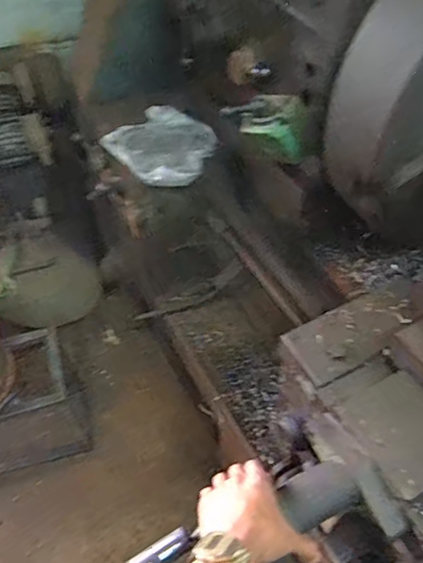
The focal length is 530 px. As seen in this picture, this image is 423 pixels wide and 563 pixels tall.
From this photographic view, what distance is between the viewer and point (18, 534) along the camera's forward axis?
1406mm

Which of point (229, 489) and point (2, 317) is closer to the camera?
point (229, 489)

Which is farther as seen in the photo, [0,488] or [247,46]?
[0,488]

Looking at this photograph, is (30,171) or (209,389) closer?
(209,389)

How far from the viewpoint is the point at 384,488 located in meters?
0.585

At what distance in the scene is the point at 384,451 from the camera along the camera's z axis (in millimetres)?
604

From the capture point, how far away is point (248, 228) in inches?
43.09

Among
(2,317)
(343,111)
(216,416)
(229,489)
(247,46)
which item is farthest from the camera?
(2,317)

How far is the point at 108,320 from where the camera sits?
1754 millimetres

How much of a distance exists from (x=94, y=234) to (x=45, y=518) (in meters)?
0.796

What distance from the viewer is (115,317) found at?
1.743 metres

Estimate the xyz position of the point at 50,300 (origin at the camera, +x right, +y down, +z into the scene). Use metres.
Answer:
(-0.472, 0.055, 1.545)

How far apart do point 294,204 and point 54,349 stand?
0.725m

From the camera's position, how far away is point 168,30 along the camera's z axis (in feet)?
3.697

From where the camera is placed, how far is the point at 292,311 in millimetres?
1024

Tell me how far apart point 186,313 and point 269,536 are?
904 millimetres

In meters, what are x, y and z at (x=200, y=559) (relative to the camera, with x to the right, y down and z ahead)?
(-0.010, 0.238, 0.446)

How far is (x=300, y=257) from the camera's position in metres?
1.038

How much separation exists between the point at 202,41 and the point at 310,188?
1.226ft

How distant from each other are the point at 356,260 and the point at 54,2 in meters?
1.542

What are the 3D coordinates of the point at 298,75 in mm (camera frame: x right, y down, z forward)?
(145, -340, 892)

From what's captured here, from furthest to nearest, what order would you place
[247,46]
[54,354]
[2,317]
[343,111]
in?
[2,317]
[54,354]
[247,46]
[343,111]

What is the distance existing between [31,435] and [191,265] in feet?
2.307
